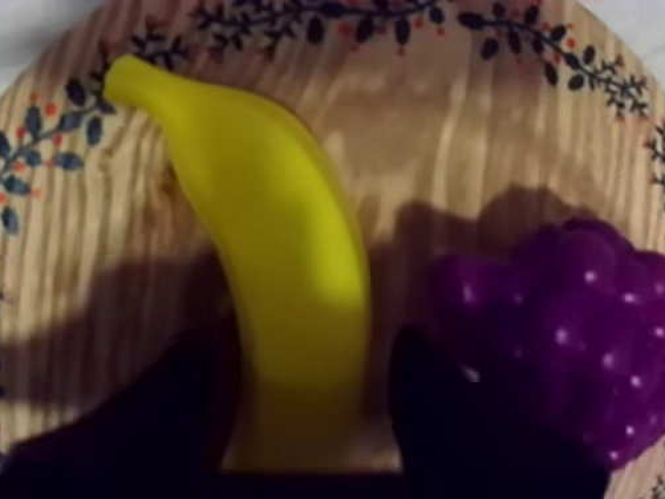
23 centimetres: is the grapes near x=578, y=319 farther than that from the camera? No.
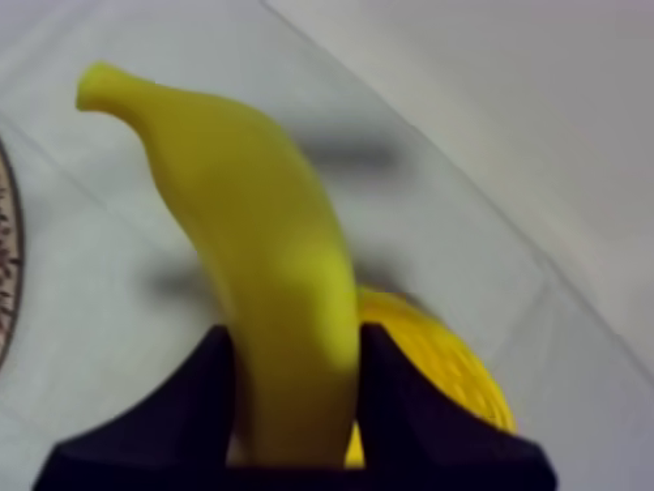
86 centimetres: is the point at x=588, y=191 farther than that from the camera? No.
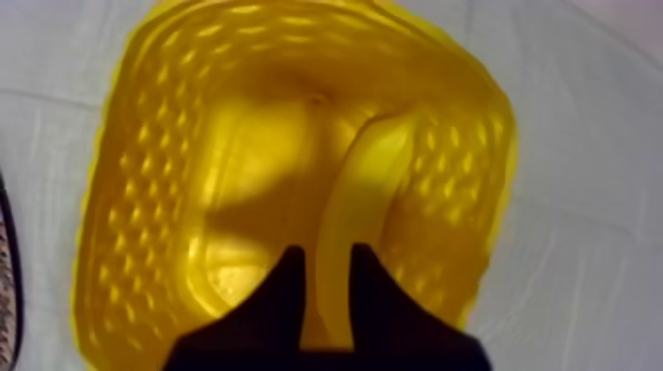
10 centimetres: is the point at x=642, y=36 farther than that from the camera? Yes.
